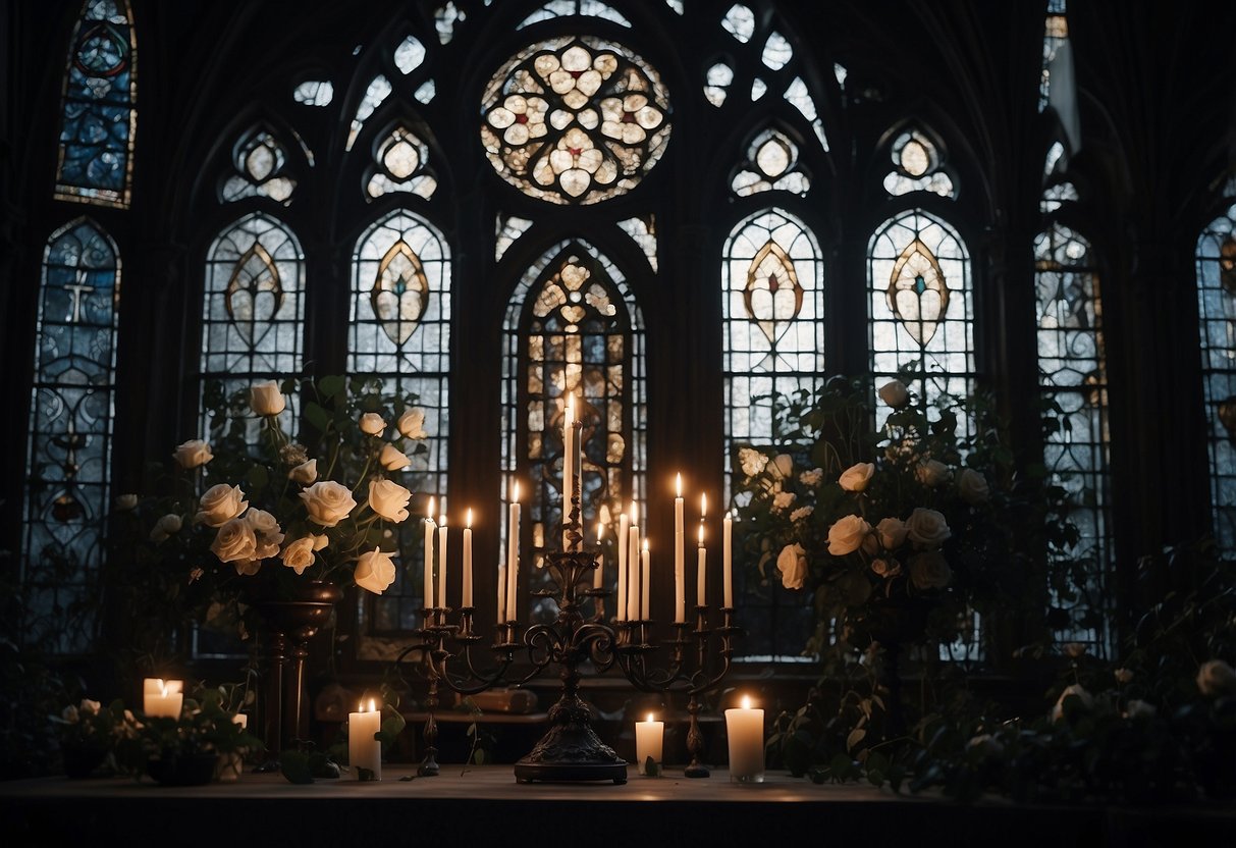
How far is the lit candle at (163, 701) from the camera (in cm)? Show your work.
Endpoints: (163, 679), (163, 718)
Real size ≈ 10.6 cm
Size in the image = 718 - 679 = 39 px
Focal length ≈ 1550 px
Distance from the camera = focal length · real size / size in the image = 1550 · 10.6 / 39 = 421.3 cm
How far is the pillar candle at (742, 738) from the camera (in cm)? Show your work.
Endpoints: (744, 695), (745, 782)
Real size ≈ 24.3 cm
Size in the image = √((745 - 744)² + (782 - 695)²) = 87 px
Distance from the camera = focal length · real size / size in the image = 1550 · 24.3 / 87 = 432.9 cm
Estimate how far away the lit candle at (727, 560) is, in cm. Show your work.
Endpoints: (727, 511), (727, 610)
Real size ≈ 27.4 cm
Size in the image = 610 - 511 = 99 px
Distance from the camera = focal length · real size / size in the image = 1550 · 27.4 / 99 = 429.0 cm
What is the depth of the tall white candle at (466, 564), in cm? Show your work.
Endpoints: (467, 509), (467, 608)
Real size ≈ 27.3 cm
Size in the image = 608 - 509 = 99 px
Distance from the camera = focal length · real size / size in the image = 1550 · 27.3 / 99 = 427.4 cm
